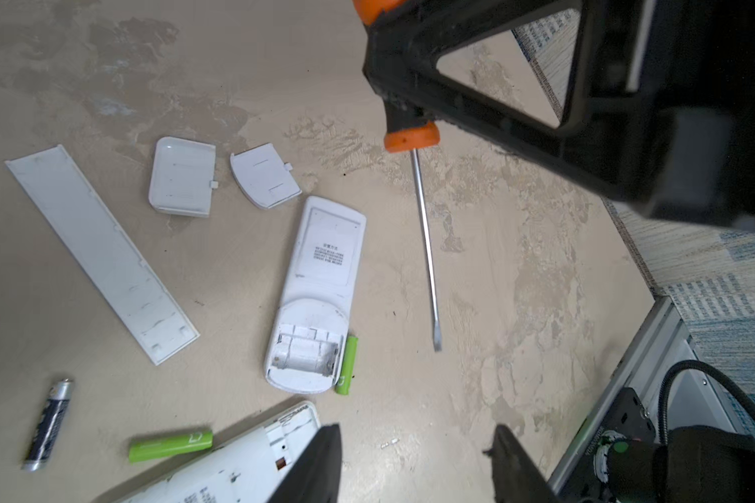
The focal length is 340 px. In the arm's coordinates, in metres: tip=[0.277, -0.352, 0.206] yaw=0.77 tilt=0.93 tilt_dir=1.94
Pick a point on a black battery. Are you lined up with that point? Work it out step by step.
Black battery: pixel (49, 425)
Where the gripper would land if lowered straight down: (294, 413)
Gap right in the picture ≈ -0.131 m
Gap up in the picture ≈ -0.001 m
Picture right, in the arm's axes = (cos(yaw), sin(yaw)) = (cos(0.77), sin(0.77)) = (0.718, 0.696)
Picture up, in the arm's axes = (-sin(yaw), cos(yaw)) = (-0.696, 0.718)
Move = gap right * picture right + gap up * picture up = -0.131 * (0.718, 0.696) + (-0.001) * (-0.696, 0.718) = (-0.093, -0.092) m
Goal = tip + move = (0.277, -0.352) + (-0.093, -0.092) = (0.184, -0.444) m
Distance to move = sqrt((-0.093)^2 + (-0.092)^2) = 0.131 m
Lined up (within 0.02 m)? 0.131 >= 0.02, so no
